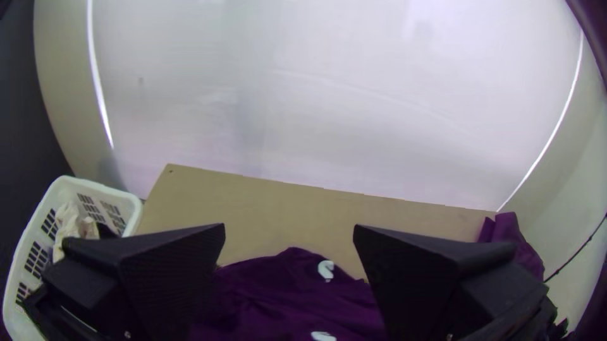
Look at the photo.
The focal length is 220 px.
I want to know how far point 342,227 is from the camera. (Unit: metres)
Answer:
0.46 metres
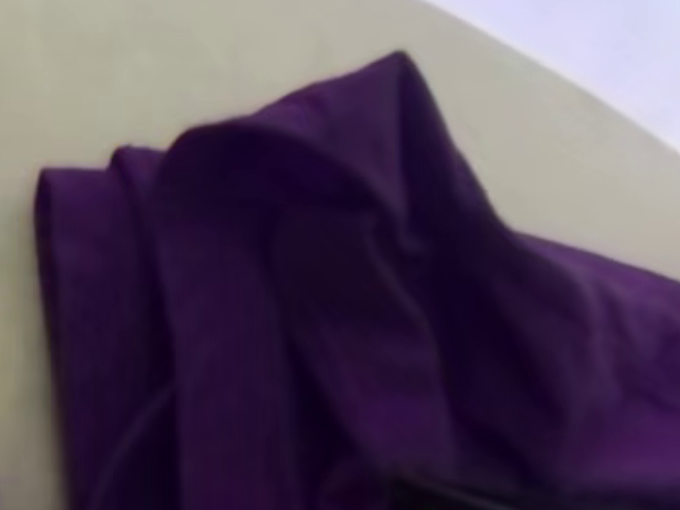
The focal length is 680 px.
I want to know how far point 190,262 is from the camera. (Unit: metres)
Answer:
0.12 metres
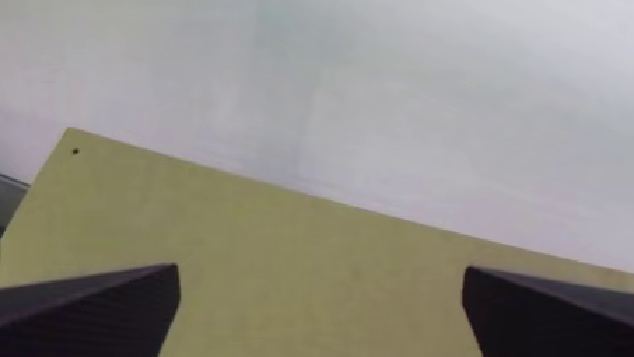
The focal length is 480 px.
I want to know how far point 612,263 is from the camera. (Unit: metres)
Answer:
0.62 metres
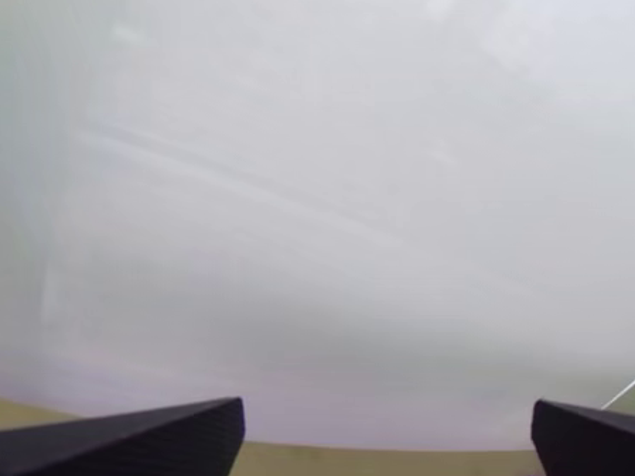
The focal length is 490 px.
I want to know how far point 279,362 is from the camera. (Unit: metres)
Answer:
0.66 metres
